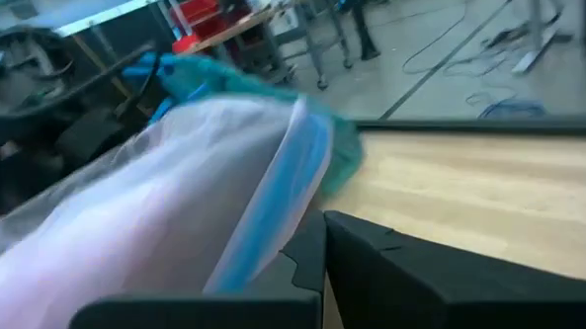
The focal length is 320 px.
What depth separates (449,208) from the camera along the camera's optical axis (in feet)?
1.248

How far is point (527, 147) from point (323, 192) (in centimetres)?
27.9

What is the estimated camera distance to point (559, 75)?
192.2cm

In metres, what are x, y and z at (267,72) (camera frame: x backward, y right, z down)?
(-3.591, -0.289, -1.028)

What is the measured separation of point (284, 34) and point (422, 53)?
56.93 inches

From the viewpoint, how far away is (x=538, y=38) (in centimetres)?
227.9

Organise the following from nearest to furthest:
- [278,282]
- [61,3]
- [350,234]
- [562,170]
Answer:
[278,282] < [350,234] < [562,170] < [61,3]

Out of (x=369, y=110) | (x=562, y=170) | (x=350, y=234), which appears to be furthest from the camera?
(x=369, y=110)

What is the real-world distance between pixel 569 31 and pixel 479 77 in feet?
2.325

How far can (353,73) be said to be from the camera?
11.798 feet

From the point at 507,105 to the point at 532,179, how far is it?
1.851m

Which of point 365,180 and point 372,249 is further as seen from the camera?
point 365,180

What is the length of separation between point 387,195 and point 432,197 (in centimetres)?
5.9

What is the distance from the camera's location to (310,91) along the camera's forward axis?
11.840ft

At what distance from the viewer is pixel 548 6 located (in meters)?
2.382

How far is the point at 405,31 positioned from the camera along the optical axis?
4.093 metres

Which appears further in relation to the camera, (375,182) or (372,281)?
(375,182)

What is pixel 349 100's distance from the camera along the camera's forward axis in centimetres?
299.7

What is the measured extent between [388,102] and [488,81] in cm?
69.6

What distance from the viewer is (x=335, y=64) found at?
407.4cm

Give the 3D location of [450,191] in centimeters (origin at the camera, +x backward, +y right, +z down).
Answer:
(-40.5, 19.9, 3.4)

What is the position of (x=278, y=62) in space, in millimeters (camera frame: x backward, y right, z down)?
(-3513, -163, -1114)

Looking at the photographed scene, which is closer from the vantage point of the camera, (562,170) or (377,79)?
(562,170)
